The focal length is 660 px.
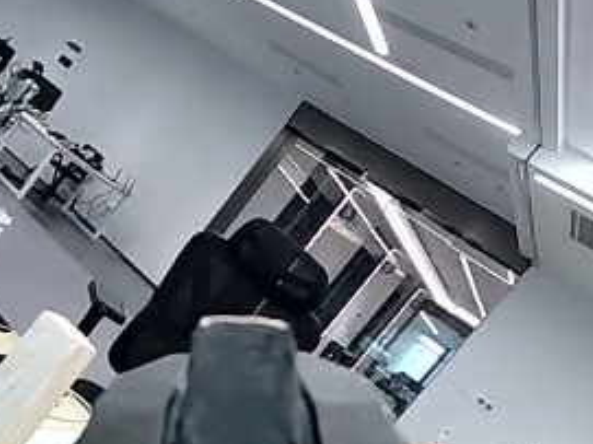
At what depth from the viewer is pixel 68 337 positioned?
1.098 feet

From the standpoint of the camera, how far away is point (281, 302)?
1932 mm

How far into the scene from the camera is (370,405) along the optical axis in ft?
0.248

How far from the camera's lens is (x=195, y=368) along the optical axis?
0.277 ft

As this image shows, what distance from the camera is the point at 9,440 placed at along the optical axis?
1.024ft

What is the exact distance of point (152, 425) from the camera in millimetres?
74
